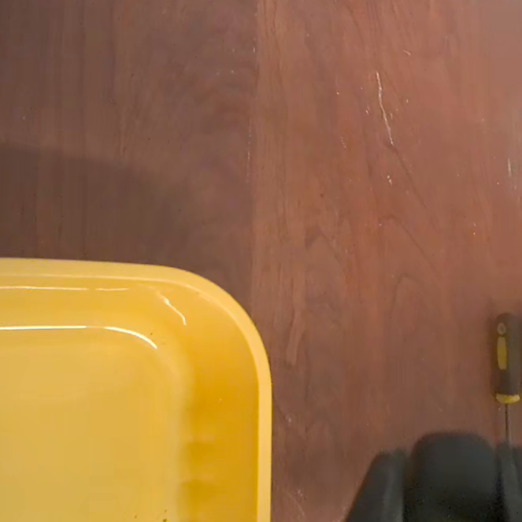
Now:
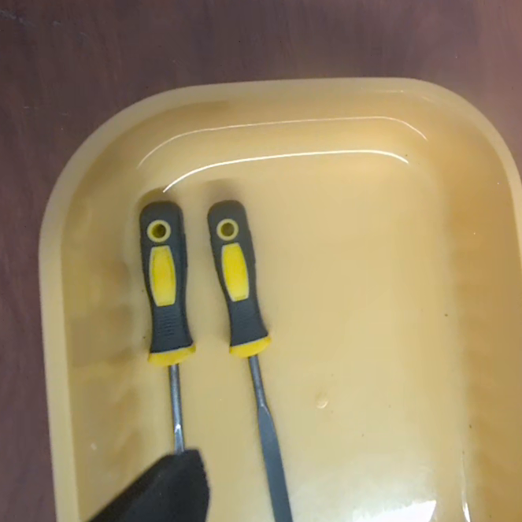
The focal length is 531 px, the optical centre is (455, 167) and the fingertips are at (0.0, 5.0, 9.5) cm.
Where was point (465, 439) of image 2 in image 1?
out of view
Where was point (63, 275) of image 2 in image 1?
out of view
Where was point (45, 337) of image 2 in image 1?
out of view
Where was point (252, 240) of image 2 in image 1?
out of view
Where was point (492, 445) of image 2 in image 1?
out of view
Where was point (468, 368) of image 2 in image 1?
out of view
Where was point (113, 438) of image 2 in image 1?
out of view
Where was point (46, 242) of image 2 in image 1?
out of view
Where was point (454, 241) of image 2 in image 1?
[191, 431]
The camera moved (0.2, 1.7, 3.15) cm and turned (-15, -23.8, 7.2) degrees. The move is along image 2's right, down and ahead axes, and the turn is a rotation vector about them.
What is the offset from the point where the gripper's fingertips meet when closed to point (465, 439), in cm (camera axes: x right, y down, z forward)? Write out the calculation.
Match in image 1: out of view, so can't triangulate
Estimated depth ≈ 26.5 cm
Right of the camera ≈ 0.5 cm
Down from the camera ≈ 12.7 cm
Offset = (right, down, depth) − fingertips = (0.5, 12.7, 26.5) − (0.0, 5.0, 9.5) = (0.5, 7.7, 17.0) cm
Between the fingers? no
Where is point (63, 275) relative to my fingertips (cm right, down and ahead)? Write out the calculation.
Match in image 1: out of view, so can't triangulate
Estimated depth ≈ 16.5 cm
Right of the camera ≈ -12.2 cm
Down from the camera ≈ 3.1 cm
Offset = (right, down, depth) − fingertips = (-12.2, 3.1, 16.5) − (0.0, 5.0, 9.5) = (-12.2, -1.9, 7.0) cm
Between the fingers? no
